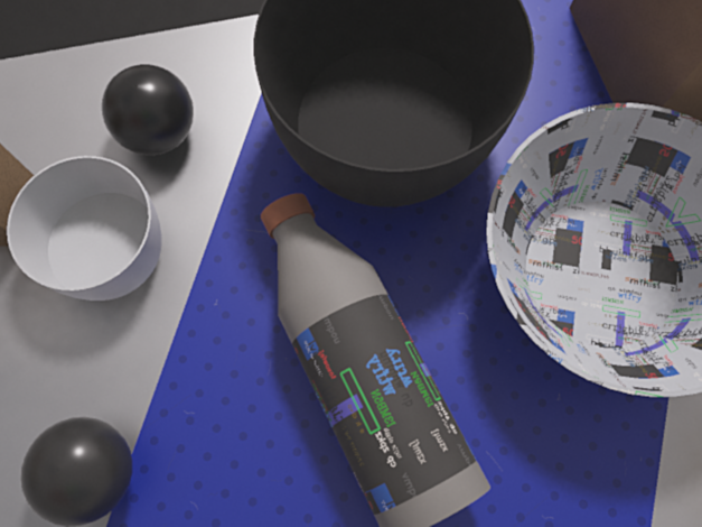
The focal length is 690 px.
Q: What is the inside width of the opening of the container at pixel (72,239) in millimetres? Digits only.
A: 81
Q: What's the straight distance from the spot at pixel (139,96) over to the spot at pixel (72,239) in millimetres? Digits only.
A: 104
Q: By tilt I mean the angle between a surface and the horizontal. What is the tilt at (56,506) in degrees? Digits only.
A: 39
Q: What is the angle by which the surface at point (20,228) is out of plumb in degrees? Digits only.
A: 3
